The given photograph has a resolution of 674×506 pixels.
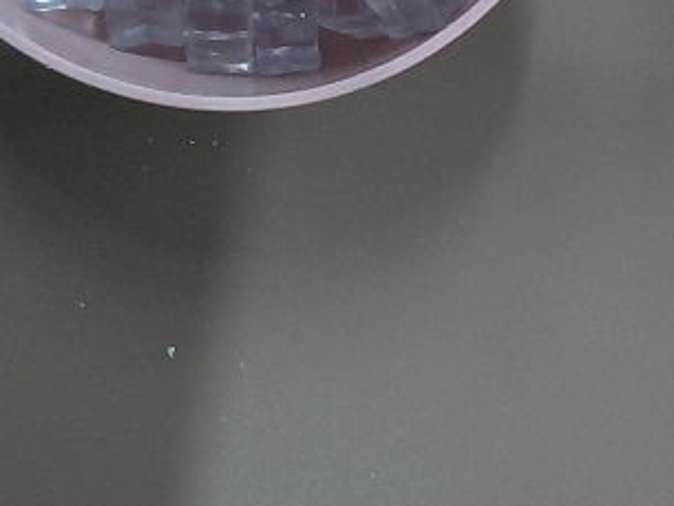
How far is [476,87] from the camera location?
1.183 ft

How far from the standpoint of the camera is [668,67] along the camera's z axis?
1.172 ft

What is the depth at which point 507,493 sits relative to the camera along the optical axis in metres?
0.366

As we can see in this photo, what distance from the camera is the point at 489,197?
362mm

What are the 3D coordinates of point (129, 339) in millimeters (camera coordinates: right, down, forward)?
(-72, 30, 369)

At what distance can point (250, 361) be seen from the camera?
0.368 metres

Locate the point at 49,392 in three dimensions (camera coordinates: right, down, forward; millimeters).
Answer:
(-99, 48, 371)

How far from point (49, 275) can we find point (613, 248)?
0.654 feet

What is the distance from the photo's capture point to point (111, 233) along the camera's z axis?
1.208 feet

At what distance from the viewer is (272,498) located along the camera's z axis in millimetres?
370

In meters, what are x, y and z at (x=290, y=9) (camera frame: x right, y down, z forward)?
(-0.014, -0.074, 0.310)

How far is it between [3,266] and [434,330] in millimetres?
152

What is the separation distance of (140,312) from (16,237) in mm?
50

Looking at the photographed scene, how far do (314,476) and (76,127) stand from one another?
0.149 meters

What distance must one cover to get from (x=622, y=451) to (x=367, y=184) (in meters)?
0.133

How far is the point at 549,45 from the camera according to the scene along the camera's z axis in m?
0.359

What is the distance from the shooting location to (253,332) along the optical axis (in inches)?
14.47

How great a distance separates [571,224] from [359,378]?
3.70 inches
